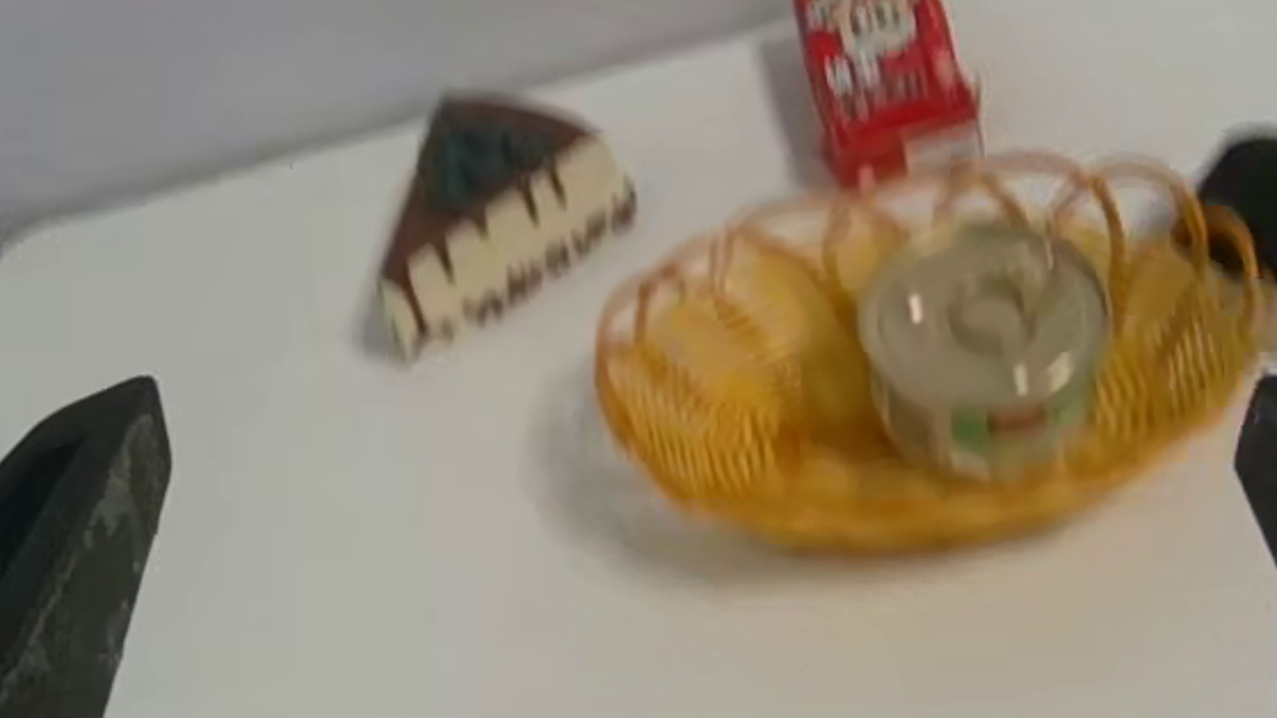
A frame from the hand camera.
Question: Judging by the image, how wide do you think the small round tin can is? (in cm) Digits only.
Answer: 6.4

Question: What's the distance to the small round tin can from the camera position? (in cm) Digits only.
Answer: 39.7

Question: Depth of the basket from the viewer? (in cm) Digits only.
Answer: 43.6

